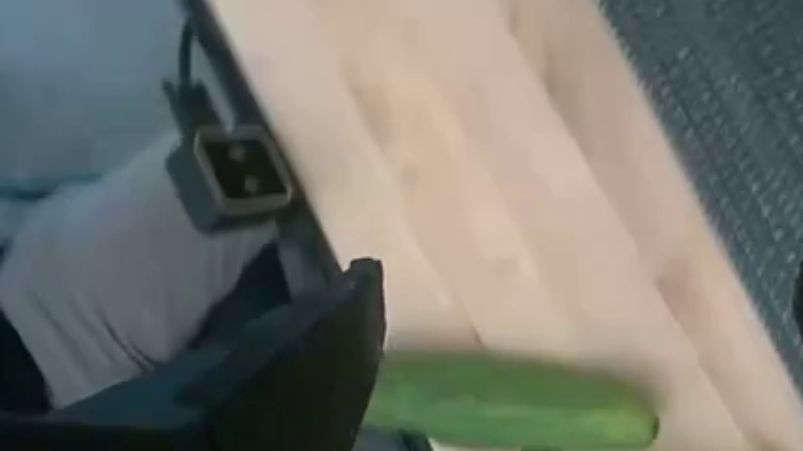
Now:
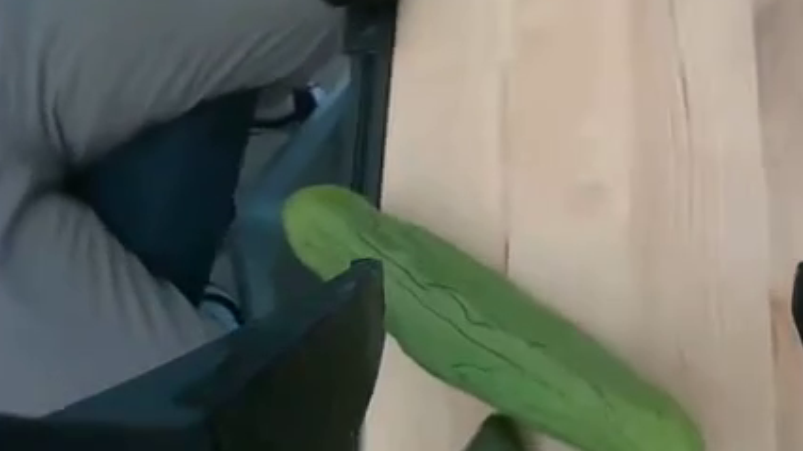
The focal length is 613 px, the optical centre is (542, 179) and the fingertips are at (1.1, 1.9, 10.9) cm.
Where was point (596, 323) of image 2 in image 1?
[558, 357]
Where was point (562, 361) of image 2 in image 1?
[544, 401]
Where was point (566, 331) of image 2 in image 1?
[541, 376]
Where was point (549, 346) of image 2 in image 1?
[533, 395]
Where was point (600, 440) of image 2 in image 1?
[586, 440]
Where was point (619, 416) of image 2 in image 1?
[591, 421]
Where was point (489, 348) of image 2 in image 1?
[496, 418]
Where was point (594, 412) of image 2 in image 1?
[577, 425]
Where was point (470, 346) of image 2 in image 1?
[485, 423]
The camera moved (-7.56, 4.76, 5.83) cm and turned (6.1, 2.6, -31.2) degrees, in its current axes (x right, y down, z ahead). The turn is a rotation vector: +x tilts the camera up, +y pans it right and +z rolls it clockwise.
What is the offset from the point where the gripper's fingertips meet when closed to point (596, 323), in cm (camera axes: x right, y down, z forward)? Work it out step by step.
Same point in image 1: (558, 357)
Lens distortion: small
Without the rotation = (558, 357) rotated by (-6.1, -2.6, 31.2) degrees = (415, 402)
Parallax in x = 415 - 596 = -181 px
Pixels from centre = 415 - 542 = -127 px
Depth = (focal length * move right - pixels from centre * move ahead) / parallax = (613 * (-7.56) - (-127) * 5.83) / (-181) = (-4634.28 - (-740.41)) / (-181) = -3893.87 / (-181) = 21.5 cm
Right of the camera = (x - centre x) * depth / focal length = (596 - 542) * 21.5 / 613 = 1.9 cm
Down from the camera = (y - centre y) * depth / focal length = (323 - 179) * 21.5 / 613 = 5.1 cm
Offset = (right, down, depth) - fingertips = (1.9, 5.1, 21.5) - (1.1, 1.9, 10.9) = (0.8, 3.2, 10.6) cm
Between the fingers? no
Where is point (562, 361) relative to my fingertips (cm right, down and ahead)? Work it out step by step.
Same point in image 1: (544, 401)
Lens distortion: small
Without the rotation = (544, 401) rotated by (-6.1, -2.6, 31.2) degrees = (378, 435)
Parallax in x = 378 - 562 = -184 px
Pixels from centre = 378 - 542 = -164 px
Depth = (focal length * move right - pixels from centre * move ahead) / parallax = (613 * (-7.56) - (-164) * 5.83) / (-184) = (-4634.28 - (-956.12)) / (-184) = -3678.16 / (-184) = 20.0 cm
Right of the camera = (x - centre x) * depth / focal length = (562 - 542) * 20.0 / 613 = 0.7 cm
Down from the camera = (y - centre y) * depth / focal length = (361 - 179) * 20.0 / 613 = 5.9 cm
Offset = (right, down, depth) - fingertips = (0.7, 5.9, 20.0) - (1.1, 1.9, 10.9) = (-0.4, 4.0, 9.1) cm
Between the fingers? no
